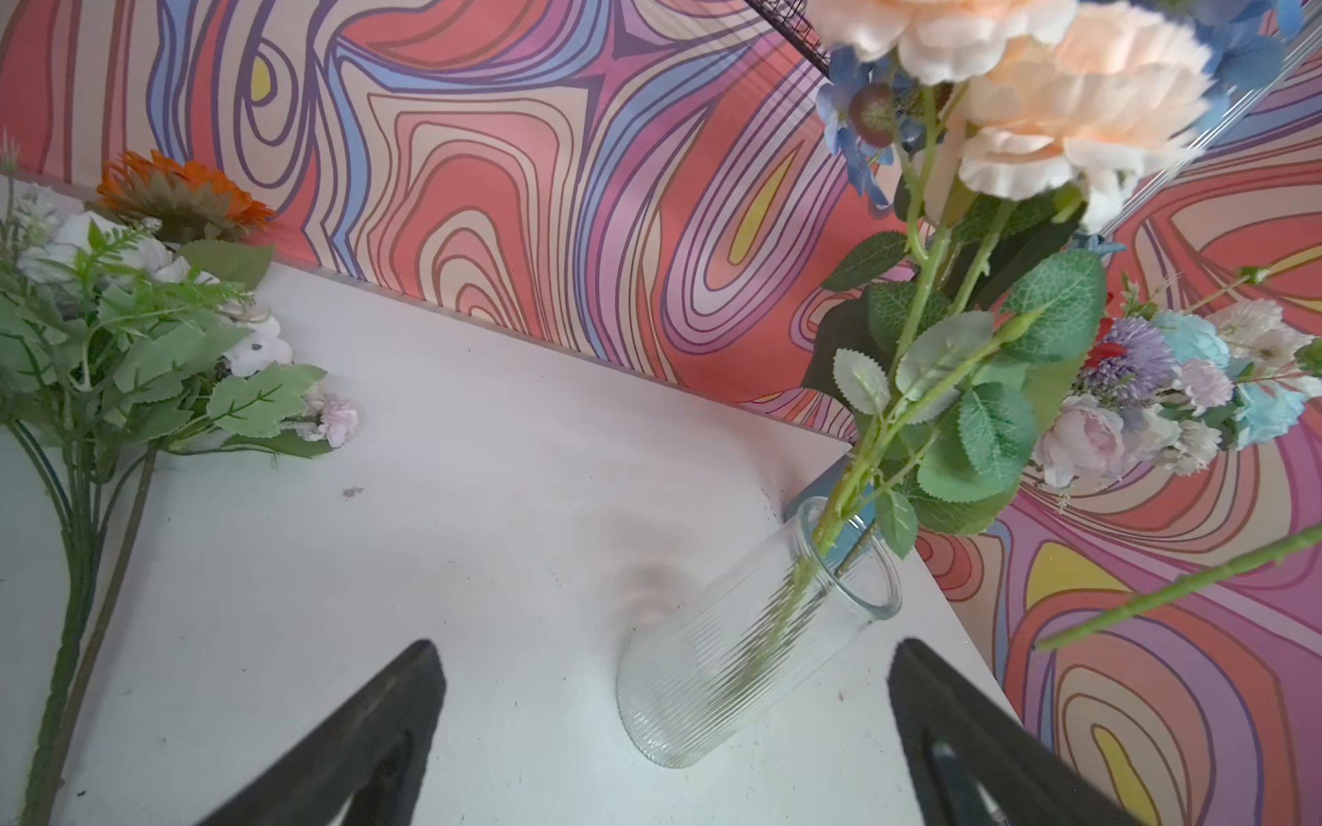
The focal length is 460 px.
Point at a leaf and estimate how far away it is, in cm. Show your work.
Location: (250, 403)
Endpoints: (265, 368), (265, 437)
Span in pixels = 437 - 368 = 69 px
Actual span ~ 4.3 cm
Distance = focal length * actual span / span in pixels = 460 * 4.3 / 69 = 28.7 cm
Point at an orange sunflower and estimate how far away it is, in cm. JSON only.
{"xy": [200, 204], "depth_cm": 36.0}
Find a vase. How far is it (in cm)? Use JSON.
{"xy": [709, 669], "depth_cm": 28.4}
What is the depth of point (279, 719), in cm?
23.7
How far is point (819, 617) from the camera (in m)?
0.24
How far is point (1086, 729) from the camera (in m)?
0.57
